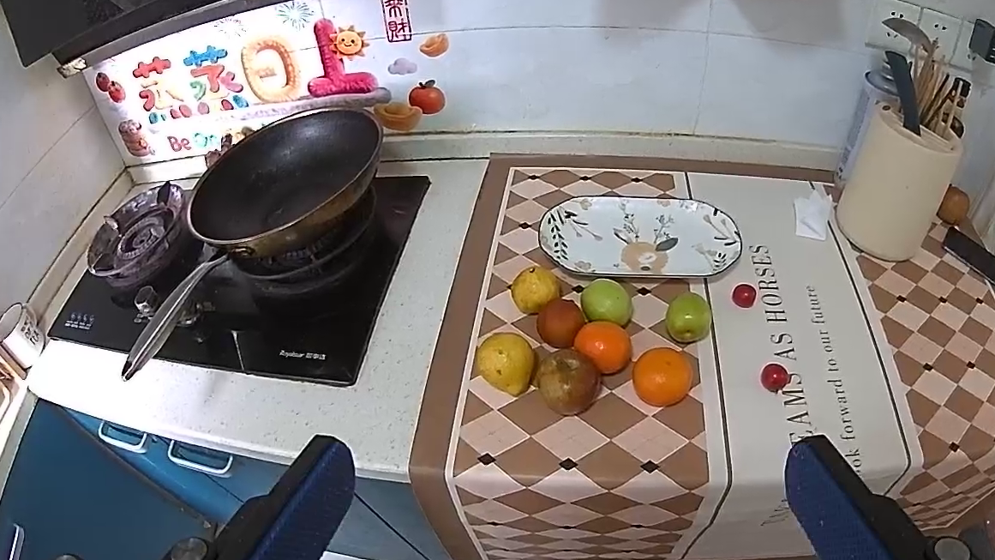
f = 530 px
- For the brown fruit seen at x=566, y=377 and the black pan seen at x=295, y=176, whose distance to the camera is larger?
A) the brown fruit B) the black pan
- B)
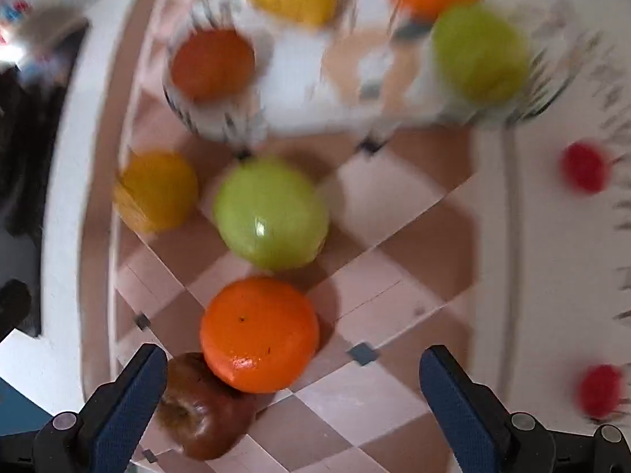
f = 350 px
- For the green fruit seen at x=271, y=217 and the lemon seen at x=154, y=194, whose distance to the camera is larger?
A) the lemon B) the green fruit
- A)
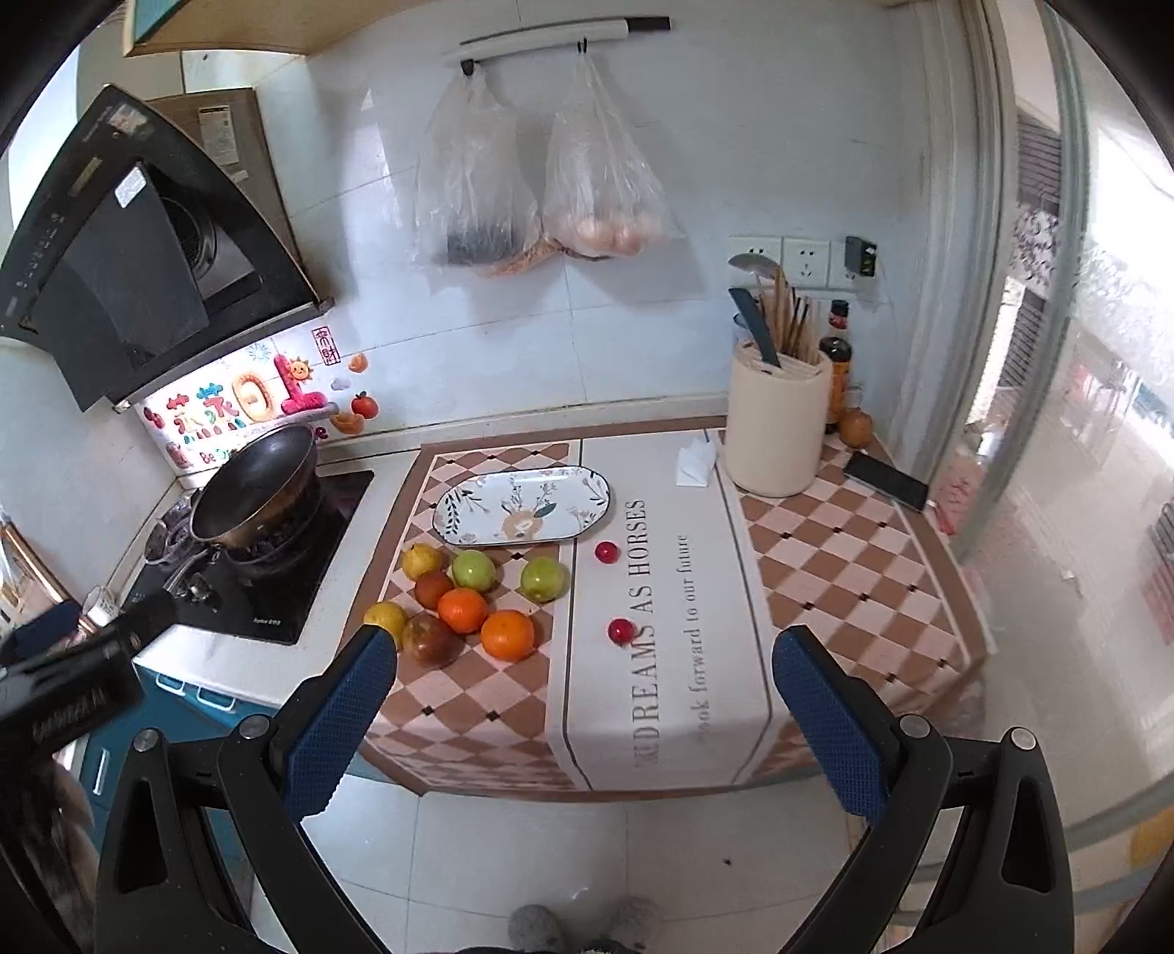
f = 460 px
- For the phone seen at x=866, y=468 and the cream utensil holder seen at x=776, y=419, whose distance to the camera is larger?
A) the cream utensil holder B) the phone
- B)
